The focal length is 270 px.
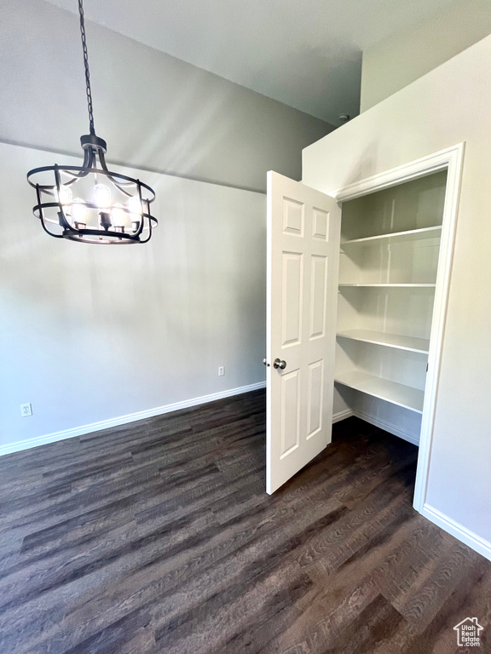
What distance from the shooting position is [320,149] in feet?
7.39

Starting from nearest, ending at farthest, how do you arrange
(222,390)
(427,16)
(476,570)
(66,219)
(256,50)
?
(66,219) → (476,570) → (427,16) → (256,50) → (222,390)

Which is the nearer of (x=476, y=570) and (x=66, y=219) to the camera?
(x=66, y=219)

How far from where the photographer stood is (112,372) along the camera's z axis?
2.82 meters

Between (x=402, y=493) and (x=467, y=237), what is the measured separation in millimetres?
1768

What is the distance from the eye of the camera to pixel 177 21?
221cm

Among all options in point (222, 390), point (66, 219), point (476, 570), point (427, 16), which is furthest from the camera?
point (222, 390)

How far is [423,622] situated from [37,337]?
10.6 feet

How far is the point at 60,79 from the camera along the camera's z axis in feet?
7.27

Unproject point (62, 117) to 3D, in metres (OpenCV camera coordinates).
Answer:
(-1.56, -1.79, 2.28)

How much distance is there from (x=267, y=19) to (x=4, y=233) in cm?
279

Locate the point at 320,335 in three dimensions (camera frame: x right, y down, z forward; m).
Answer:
(0.61, 0.07, 2.18)

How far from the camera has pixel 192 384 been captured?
332 centimetres

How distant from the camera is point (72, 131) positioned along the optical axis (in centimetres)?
233

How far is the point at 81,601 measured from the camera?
4.33 feet

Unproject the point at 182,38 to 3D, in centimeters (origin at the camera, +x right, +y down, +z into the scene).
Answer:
(-55, -256, 237)

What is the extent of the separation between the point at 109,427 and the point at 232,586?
205 cm

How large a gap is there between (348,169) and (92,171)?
5.87ft

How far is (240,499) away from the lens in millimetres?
1916

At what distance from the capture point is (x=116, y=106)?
2.43 meters

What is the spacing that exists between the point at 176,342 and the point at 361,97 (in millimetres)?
2957

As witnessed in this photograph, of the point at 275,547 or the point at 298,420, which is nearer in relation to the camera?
the point at 275,547

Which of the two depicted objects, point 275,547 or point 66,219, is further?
point 275,547
